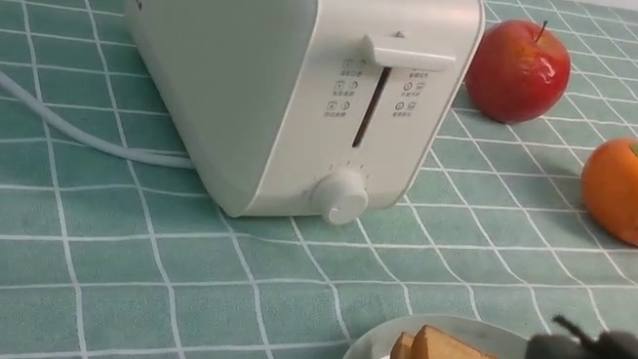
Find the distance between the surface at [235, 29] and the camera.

18.7 inches

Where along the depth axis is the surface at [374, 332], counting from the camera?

18.6 inches

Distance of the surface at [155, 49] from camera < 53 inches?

yep

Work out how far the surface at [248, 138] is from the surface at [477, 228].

8.4 inches

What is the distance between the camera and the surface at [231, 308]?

18.4 inches

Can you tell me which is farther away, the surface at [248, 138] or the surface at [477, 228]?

the surface at [477, 228]

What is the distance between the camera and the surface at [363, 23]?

17.3 inches

